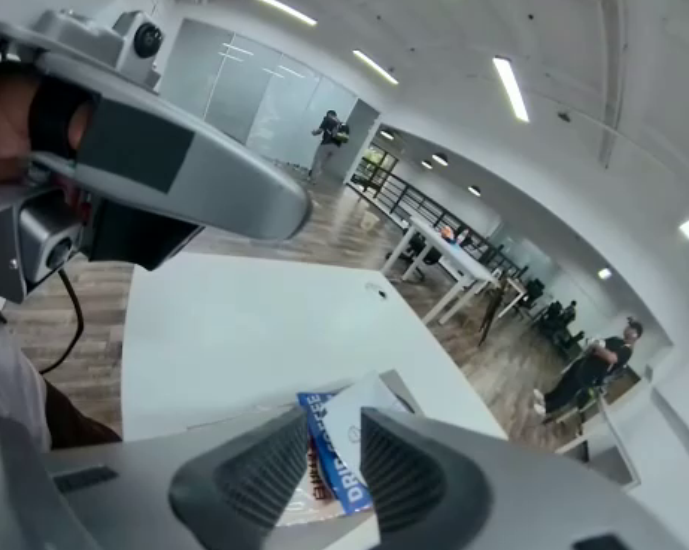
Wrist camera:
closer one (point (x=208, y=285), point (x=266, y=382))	point (x=266, y=382)
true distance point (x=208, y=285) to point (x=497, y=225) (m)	5.8
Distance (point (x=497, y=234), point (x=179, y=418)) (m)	5.9
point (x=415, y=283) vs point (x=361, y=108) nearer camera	point (x=415, y=283)
